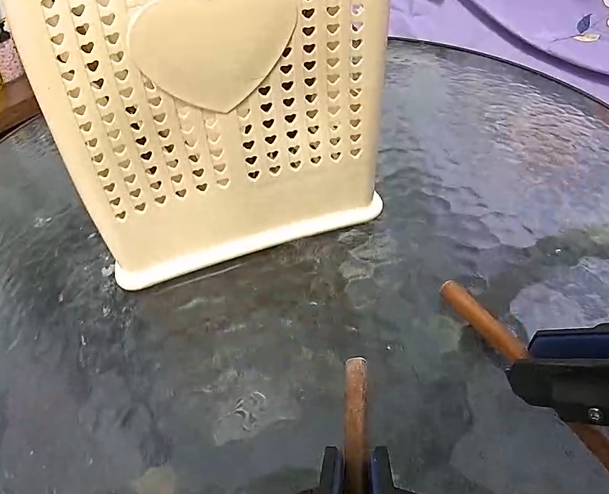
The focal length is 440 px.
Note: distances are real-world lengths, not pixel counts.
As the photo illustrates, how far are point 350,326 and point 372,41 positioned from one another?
0.112 metres

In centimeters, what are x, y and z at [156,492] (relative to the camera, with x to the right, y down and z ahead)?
(-5.1, 7.6, 11.9)

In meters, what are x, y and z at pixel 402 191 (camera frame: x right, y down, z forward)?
(0.052, -0.032, 0.235)

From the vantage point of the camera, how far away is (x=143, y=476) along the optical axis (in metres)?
0.124

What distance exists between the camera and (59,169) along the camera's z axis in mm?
330

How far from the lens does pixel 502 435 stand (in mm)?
122

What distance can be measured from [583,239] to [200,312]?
19.3cm

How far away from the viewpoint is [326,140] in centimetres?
17.9

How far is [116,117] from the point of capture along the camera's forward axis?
141 millimetres

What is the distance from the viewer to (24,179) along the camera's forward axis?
1.097ft

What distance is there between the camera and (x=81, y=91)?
0.426 ft

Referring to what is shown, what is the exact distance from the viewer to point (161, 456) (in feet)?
0.423

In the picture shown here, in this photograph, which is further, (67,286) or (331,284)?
(67,286)

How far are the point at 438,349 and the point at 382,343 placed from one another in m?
0.021

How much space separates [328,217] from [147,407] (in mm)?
116

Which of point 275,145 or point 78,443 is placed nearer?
point 78,443

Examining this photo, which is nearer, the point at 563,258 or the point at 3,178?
the point at 563,258
